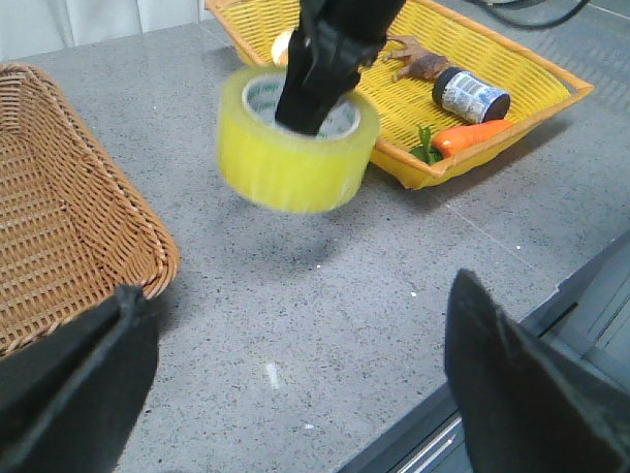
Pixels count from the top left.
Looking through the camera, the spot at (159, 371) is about 348 millimetres away.
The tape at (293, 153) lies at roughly 303 millimetres from the camera.
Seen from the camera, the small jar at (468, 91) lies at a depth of 562 millimetres.
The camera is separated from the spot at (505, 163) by 549 millimetres.
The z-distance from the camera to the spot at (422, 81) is 658 millimetres.
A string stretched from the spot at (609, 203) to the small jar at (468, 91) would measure 187 millimetres.
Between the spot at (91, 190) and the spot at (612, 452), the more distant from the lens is the spot at (91, 190).
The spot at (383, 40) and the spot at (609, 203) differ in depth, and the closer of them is the spot at (383, 40).
